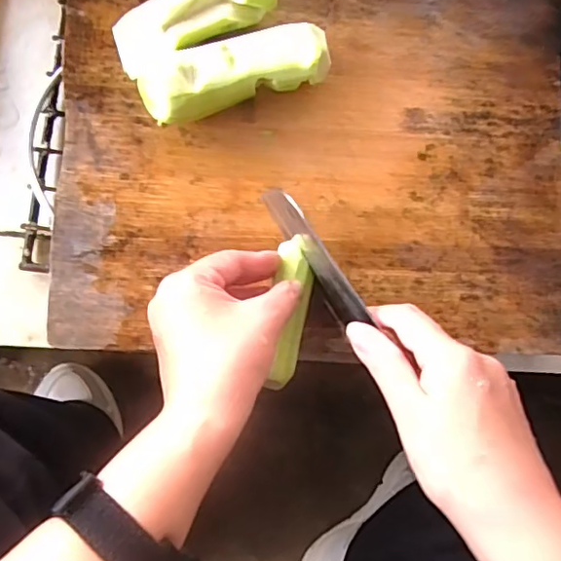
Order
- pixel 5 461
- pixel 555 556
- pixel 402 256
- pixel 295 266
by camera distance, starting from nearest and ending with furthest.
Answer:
pixel 555 556 < pixel 5 461 < pixel 295 266 < pixel 402 256

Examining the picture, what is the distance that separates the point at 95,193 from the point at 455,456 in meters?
0.298

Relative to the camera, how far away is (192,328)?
315 millimetres

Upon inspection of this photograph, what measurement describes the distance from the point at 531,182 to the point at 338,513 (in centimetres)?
46.9

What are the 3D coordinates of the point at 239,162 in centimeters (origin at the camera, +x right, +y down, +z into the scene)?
(-3.1, -9.0, 41.9)

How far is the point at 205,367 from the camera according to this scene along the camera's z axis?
305 mm

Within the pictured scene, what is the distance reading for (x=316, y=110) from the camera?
0.432m

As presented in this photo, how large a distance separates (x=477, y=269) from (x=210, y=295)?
0.228m

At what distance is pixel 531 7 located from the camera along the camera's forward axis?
46.5 centimetres

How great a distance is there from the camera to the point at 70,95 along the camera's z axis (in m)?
0.407

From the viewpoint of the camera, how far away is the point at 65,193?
40.2cm

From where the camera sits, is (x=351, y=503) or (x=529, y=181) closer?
(x=529, y=181)

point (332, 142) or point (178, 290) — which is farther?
point (332, 142)

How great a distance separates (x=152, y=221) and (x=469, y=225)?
0.811ft

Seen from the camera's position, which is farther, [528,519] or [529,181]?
[529,181]

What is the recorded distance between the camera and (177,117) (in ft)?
1.257

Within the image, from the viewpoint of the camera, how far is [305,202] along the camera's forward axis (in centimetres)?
42.5

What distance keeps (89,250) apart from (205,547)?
46.1cm

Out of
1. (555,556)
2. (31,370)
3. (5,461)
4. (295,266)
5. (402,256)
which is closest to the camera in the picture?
(555,556)

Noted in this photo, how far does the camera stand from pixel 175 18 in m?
0.388

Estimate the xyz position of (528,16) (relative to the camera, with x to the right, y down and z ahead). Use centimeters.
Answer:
(20.8, -22.2, 46.4)

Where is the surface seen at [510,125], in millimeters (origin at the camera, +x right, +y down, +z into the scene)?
(189, -127, 453)
